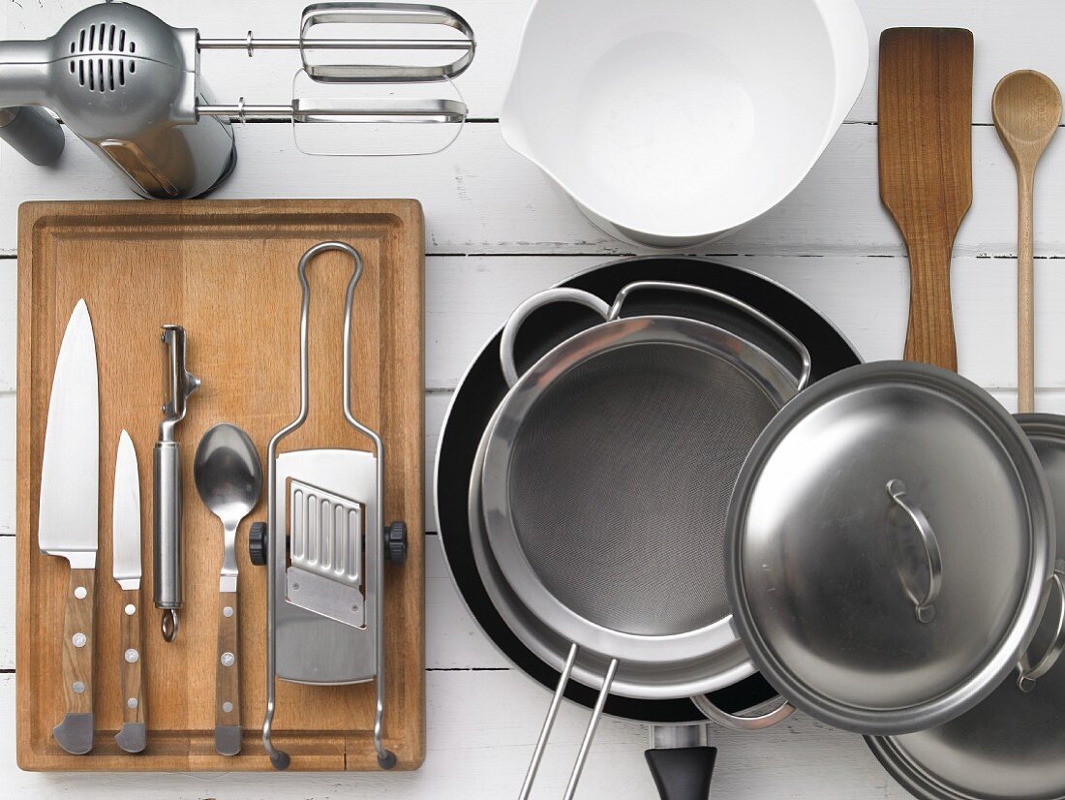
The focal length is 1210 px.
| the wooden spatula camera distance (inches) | 30 |
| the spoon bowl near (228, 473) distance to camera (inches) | 29 |
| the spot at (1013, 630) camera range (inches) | 26 |
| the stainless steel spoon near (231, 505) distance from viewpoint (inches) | 29 |
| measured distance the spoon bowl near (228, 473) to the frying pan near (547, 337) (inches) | 8 |
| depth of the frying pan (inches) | 28 |
